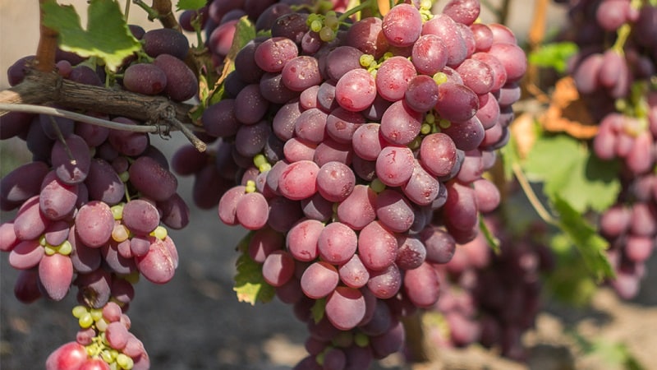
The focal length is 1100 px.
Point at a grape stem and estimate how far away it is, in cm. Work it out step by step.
Pixel: (532, 196)
Endpoints: (512, 164), (553, 225)
Span in the image = √((553 − 512)² + (225 − 164)²) = 73 px
True span ≈ 6.1 cm
Depth = focal length × true span / span in the image = 1100 × 6.1 / 73 = 91.9 cm
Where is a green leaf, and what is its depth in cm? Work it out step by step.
Pixel: (573, 173)
Endpoints: (531, 150), (616, 197)
Span in the image = √((616 − 531)² + (197 − 150)²) = 97 px
True span ≈ 9.0 cm
Depth = focal length × true span / span in the image = 1100 × 9.0 / 97 = 102.1 cm
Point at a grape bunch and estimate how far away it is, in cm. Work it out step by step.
Pixel: (491, 291)
Endpoints: (457, 345), (535, 225)
Span in the image = √((535 − 457)² + (345 − 225)²) = 143 px
True span ≈ 14.6 cm
Depth = focal length × true span / span in the image = 1100 × 14.6 / 143 = 112.3 cm
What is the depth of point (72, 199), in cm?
67.2
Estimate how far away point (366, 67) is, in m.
0.685
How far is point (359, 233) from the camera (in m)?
0.697
